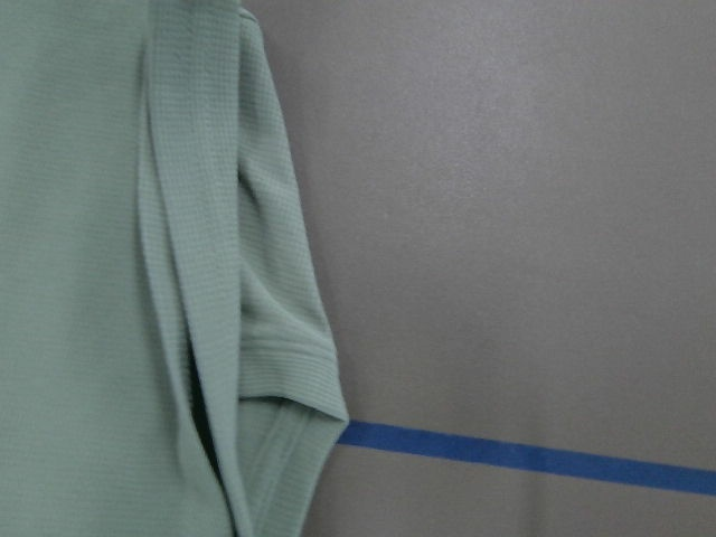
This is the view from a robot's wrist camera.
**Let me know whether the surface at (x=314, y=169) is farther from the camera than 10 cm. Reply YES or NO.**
YES

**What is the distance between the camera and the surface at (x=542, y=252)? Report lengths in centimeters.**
22.4 cm from the camera.

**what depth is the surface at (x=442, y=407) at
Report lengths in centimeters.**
Depth: 20.8 cm.

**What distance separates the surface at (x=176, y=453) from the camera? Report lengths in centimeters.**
I'd estimate 19.1 cm.

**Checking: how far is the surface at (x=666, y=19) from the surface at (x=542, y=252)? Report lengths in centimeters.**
approx 13.4 cm

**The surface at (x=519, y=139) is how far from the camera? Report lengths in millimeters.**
Roughly 231 mm from the viewpoint.

